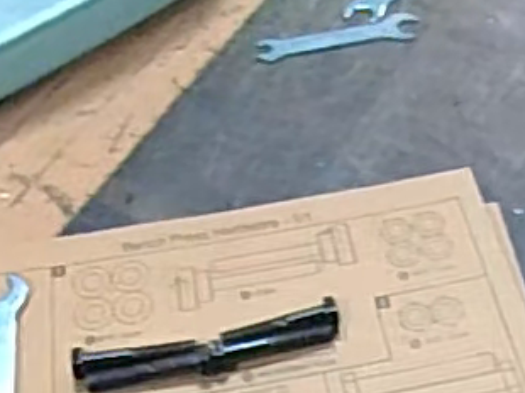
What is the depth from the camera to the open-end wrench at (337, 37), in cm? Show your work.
Opposite edges: (257, 50), (417, 23)
Real span across the view ≈ 11.0 cm
Apparent span = √((417 − 257)² + (50 − 23)²) = 162 px
Focal length ≈ 960 px
Depth = focal length × real span / apparent span = 960 × 11.0 / 162 = 65.2 cm
